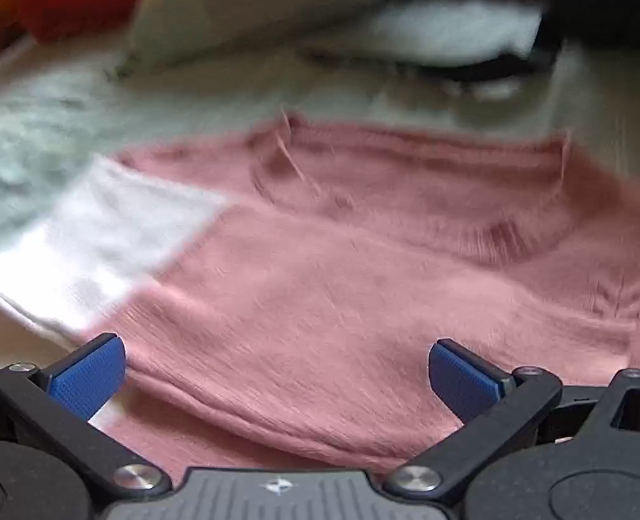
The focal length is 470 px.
- Taking depth into account, what's the distance between the point at (x=301, y=273) and the point at (x=146, y=37)? Use a full sentence.
- The distance separating the point at (x=301, y=273) and the point at (x=146, y=37) is roughly 41.2cm.
- Let me know the depth of the point at (x=112, y=89). Use a full sentence.
- The depth of the point at (x=112, y=89) is 50.2cm.
- Estimate depth: the point at (x=215, y=265). Use a full sentence.
- From the viewpoint of this photo, the point at (x=215, y=265) is 25.1cm away.
- Which is the more faraway one, the point at (x=146, y=37) or the point at (x=301, y=273)? Use a full sentence.
- Between the point at (x=146, y=37) and the point at (x=301, y=273), the object deeper in the scene is the point at (x=146, y=37).
- Distance, the point at (x=242, y=332) to the point at (x=235, y=266)? Use a full sentence.
- Measured point to point, the point at (x=242, y=332) and the point at (x=235, y=266) are 4.5cm apart.
- What depth does the camera see the point at (x=46, y=155) at? Use a full sentence.
- Looking through the camera, the point at (x=46, y=155) is about 41.9cm away.
